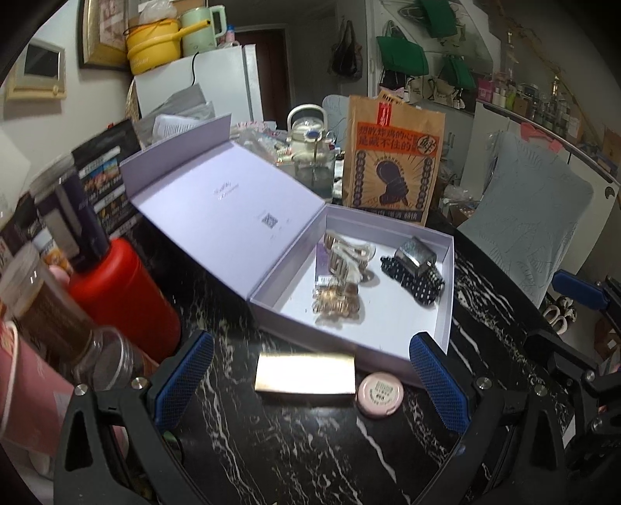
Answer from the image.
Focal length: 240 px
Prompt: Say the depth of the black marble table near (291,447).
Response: Estimated at 18.5 cm.

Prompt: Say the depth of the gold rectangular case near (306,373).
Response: About 21.0 cm.

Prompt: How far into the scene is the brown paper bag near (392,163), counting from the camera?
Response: Around 32.7 cm.

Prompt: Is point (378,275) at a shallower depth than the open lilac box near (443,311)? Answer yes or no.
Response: No

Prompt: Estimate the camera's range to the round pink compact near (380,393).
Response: The round pink compact near (380,393) sits about 20.2 cm away.

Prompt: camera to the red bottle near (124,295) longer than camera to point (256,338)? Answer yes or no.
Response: No

